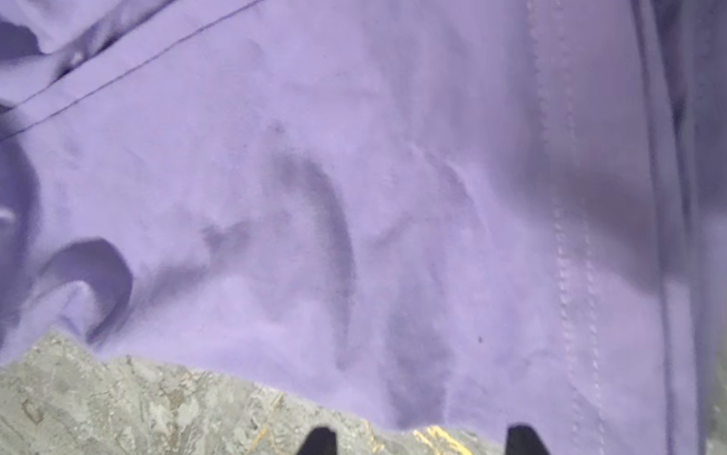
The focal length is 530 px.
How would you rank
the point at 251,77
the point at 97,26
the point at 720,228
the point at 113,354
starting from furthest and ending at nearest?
the point at 113,354, the point at 97,26, the point at 251,77, the point at 720,228

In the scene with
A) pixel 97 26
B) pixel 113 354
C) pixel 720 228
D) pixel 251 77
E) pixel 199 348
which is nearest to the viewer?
pixel 720 228

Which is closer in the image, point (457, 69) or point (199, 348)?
point (457, 69)

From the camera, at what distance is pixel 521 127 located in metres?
0.121

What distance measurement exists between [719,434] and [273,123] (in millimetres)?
142

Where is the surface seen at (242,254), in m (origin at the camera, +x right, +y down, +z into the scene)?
(-0.036, 0.006, 0.169)

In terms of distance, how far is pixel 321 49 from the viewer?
136 millimetres

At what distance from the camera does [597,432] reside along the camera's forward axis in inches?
5.59

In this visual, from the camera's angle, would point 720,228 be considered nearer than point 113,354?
Yes

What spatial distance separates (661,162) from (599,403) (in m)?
0.062

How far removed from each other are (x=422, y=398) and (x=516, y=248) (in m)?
0.054

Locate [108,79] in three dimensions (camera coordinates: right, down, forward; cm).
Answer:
(-8.0, -4.5, 17.5)

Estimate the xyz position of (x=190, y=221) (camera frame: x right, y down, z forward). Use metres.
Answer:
(-0.054, -0.003, 0.180)

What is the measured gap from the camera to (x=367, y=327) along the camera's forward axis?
0.158m

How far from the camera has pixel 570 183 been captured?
0.122 meters

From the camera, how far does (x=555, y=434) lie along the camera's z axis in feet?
0.485

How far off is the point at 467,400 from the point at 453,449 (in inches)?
0.97

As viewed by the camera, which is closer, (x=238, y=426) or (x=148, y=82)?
(x=148, y=82)

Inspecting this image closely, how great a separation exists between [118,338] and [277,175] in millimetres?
93

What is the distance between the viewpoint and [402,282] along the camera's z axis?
5.93 inches

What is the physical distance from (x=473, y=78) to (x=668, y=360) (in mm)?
81

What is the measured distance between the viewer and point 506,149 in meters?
0.124

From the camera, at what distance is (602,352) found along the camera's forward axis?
133 mm
